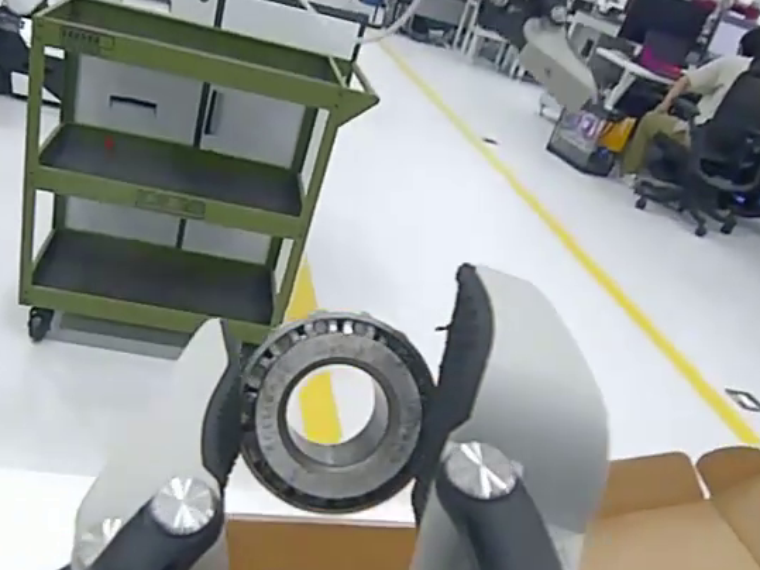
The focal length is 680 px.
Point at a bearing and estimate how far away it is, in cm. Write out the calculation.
Location: (336, 481)
Opposite edges: (308, 511), (355, 316)
Size in the image = sqrt((355 - 308)^2 + (511 - 316)^2) = 201 px
Real size: about 3.5 cm
Distance = focal length * real size / size in the image = 680 * 3.5 / 201 = 11.8 cm
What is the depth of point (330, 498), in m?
0.12
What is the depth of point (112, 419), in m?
1.52
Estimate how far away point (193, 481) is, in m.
0.09
